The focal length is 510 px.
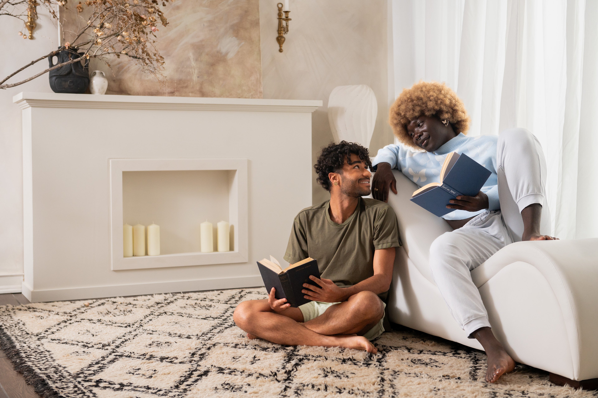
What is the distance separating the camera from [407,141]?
236cm

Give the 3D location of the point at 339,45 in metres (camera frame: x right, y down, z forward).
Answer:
(0.29, -1.11, 3.69)

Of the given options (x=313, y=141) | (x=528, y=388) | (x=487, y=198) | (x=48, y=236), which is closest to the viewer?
(x=528, y=388)

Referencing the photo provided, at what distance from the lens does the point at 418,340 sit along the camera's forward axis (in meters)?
1.95

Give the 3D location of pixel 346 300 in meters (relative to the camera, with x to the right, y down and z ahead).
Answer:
(0.17, 0.37, 1.85)

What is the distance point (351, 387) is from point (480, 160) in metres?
1.07

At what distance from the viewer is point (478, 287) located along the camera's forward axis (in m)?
1.70

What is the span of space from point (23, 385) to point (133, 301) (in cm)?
117

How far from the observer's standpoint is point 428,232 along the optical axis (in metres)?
2.00

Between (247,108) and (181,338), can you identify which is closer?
(181,338)

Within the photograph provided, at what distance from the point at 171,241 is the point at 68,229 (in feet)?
2.07

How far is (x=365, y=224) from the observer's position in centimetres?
200

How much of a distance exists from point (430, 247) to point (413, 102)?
68 cm

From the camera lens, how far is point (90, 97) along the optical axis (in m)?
2.78

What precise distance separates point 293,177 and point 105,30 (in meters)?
1.38

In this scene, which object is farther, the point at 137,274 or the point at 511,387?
the point at 137,274

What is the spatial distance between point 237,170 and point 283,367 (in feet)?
5.39

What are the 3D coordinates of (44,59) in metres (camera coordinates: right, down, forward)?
(-1.52, -0.84, 3.05)

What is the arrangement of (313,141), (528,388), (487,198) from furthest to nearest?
1. (313,141)
2. (487,198)
3. (528,388)

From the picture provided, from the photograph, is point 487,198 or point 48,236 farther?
point 48,236

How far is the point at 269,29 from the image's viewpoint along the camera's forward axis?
3520 mm

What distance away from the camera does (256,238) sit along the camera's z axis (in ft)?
10.3

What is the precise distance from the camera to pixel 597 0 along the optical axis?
2059mm
